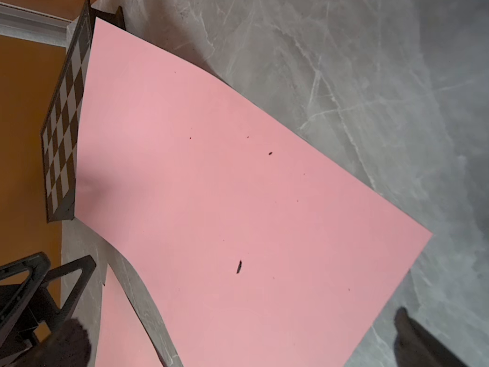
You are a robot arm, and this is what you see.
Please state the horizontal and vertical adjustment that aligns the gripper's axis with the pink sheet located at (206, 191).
left: 2.7 centimeters / down: 4.3 centimeters
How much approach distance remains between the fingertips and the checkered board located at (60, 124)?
approx. 35.5 centimeters
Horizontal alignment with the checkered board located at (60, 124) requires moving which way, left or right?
left
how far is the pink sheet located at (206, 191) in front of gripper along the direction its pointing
approx. 14.3 centimeters
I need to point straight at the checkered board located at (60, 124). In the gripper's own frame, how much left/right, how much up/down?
left: 25.8 centimeters / down: 7.4 centimeters
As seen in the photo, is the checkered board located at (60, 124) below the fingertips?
no
